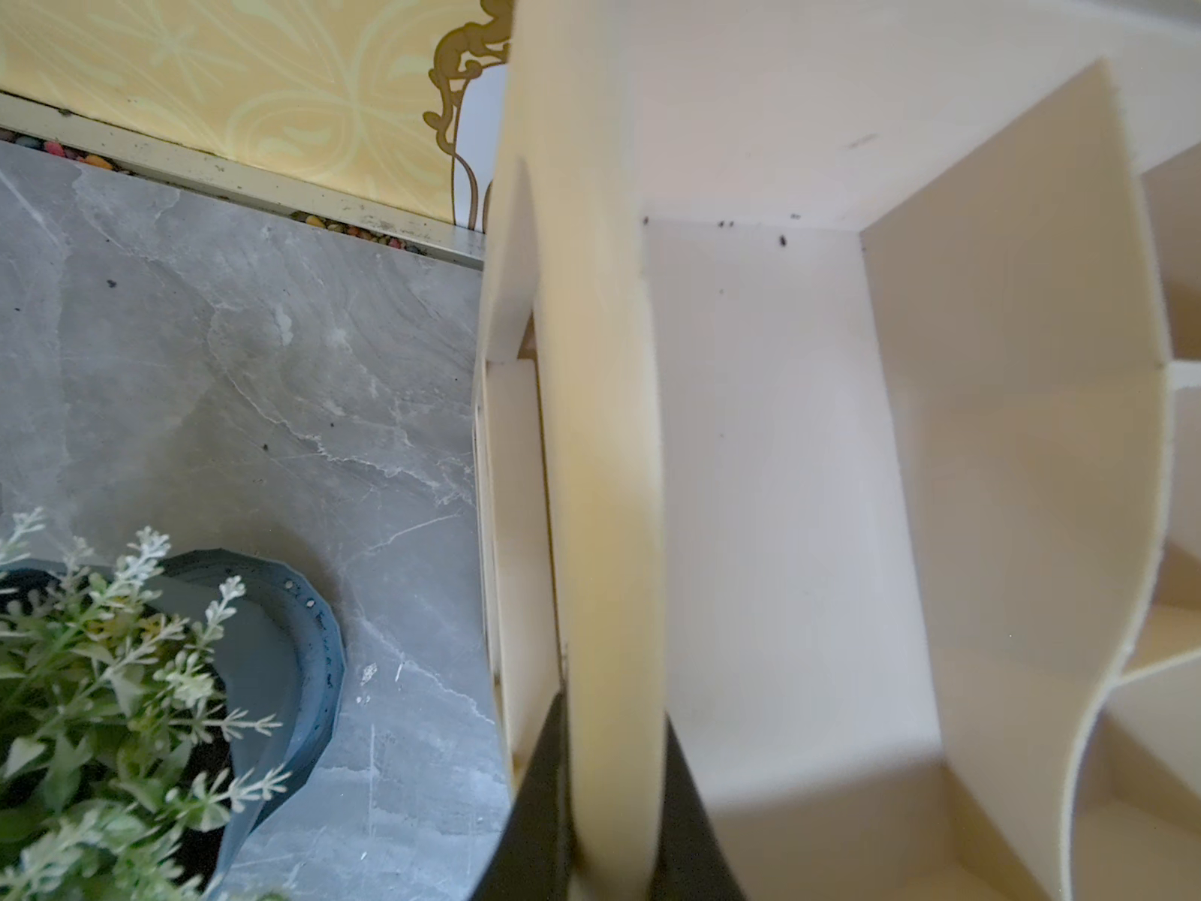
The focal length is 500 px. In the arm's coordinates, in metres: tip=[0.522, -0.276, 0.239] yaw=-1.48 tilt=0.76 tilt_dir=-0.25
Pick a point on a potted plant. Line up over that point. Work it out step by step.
Potted plant: at (70, 702)
Spot straight below the gripper: (486, 613)
Offset right in the picture ≈ -0.125 m
Offset up in the picture ≈ -0.008 m
Picture right, in the arm's axes = (cos(yaw), sin(yaw)) = (cos(-1.48), sin(-1.48)) = (0.091, -0.996)
Picture up, in the arm's axes = (-sin(yaw), cos(yaw)) = (0.996, 0.091)
Move = offset right * picture right + offset up * picture up = -0.125 * (0.091, -0.996) + (-0.008) * (0.996, 0.091) = (-0.019, 0.124) m
New position = tip + move = (0.522, -0.276) + (-0.019, 0.124) = (0.503, -0.152) m
Distance to move = sqrt((-0.019)^2 + 0.124^2) = 0.125 m
Already lined up (within 0.02 m)? 0.125 >= 0.02, so no
